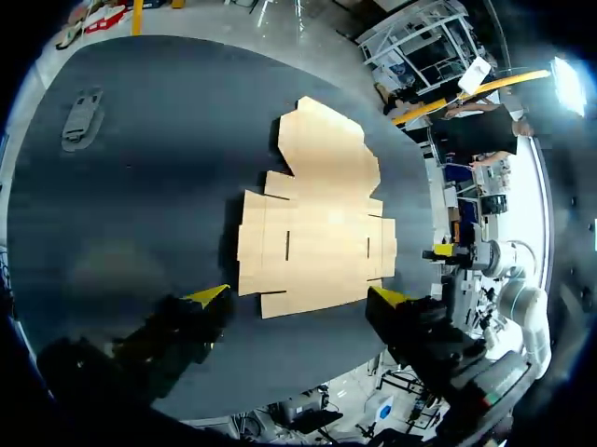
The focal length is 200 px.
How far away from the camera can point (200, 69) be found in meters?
0.229

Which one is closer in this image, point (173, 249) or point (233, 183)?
point (173, 249)

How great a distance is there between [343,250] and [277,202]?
15.5 cm

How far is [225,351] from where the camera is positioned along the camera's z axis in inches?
8.59

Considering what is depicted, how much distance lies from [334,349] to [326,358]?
0.081ft

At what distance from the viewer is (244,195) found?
0.848 feet

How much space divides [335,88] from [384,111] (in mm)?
2220

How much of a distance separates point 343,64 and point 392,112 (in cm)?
87.3

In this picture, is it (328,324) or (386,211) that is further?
(386,211)

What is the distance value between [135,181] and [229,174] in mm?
132

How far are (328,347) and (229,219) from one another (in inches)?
11.63

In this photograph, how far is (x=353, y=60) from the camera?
75.59 inches

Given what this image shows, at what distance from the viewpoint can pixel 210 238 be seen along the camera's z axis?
232mm

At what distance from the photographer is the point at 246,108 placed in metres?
0.274

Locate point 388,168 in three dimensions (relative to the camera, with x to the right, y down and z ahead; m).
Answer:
(0.237, -0.136, 0.480)

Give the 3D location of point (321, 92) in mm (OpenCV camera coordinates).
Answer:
(47, -281, 373)

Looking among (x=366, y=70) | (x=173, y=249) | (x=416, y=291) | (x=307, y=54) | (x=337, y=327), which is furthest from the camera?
(x=366, y=70)

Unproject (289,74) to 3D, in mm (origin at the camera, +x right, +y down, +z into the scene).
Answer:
(-22, -299, 330)

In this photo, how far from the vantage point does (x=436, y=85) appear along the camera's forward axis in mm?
2100

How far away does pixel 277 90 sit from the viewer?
0.310 metres

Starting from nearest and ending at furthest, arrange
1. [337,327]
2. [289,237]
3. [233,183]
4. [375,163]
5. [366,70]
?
1. [233,183]
2. [289,237]
3. [337,327]
4. [375,163]
5. [366,70]

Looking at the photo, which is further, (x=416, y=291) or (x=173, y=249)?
(x=416, y=291)

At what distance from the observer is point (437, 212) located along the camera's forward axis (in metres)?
2.712
